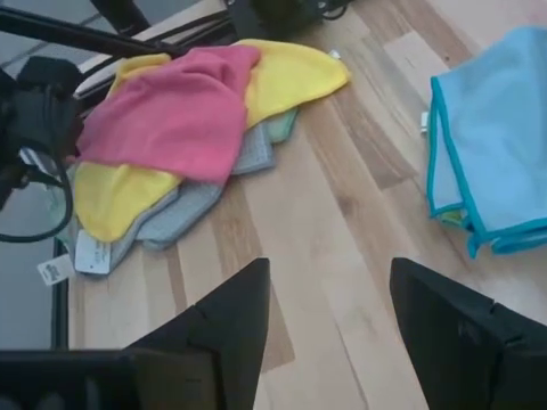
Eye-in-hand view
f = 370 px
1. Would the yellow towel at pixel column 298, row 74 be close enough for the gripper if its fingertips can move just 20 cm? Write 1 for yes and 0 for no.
0
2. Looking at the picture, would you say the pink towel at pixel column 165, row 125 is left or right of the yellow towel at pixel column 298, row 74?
Left.
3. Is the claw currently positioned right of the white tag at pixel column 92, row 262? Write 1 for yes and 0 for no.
1
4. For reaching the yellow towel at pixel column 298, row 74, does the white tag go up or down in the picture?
Up.
